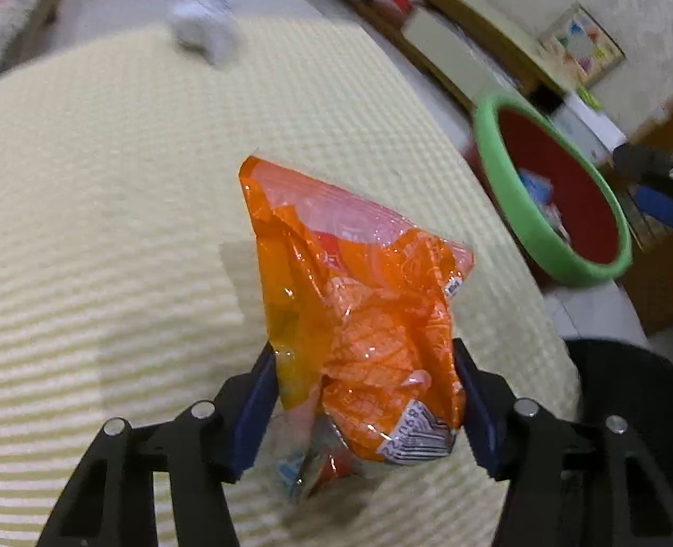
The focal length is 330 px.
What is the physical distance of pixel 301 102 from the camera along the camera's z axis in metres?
0.229

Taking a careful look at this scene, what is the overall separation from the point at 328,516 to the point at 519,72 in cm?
124.1

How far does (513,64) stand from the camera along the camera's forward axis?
82.6 cm

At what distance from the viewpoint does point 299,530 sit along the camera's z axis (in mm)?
120

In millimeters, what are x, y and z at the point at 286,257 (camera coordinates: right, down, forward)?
(-15, -5, 98)

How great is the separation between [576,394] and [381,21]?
1606 mm

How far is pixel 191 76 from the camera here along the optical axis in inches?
8.16

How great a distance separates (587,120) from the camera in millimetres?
750

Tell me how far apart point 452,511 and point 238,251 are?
0.627 ft

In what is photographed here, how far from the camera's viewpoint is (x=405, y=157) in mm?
237

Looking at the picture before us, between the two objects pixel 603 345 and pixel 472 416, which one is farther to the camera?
pixel 603 345

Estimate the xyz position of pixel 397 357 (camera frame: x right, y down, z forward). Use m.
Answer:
(0.017, 0.025, 0.092)

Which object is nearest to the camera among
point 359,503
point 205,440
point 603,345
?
point 205,440

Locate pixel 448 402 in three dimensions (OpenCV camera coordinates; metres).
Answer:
(0.033, 0.039, 0.087)

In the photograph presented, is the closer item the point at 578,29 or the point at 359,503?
the point at 359,503

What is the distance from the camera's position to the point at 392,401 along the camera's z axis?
3.42 inches

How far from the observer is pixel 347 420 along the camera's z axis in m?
0.085

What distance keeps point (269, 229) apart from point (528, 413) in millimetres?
91

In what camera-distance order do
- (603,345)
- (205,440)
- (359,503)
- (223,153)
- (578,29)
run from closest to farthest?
(205,440) < (359,503) < (223,153) < (603,345) < (578,29)

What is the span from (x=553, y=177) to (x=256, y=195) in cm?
45.0

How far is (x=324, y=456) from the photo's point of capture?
93 millimetres

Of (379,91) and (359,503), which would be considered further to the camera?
(379,91)

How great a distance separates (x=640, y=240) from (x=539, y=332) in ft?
4.348
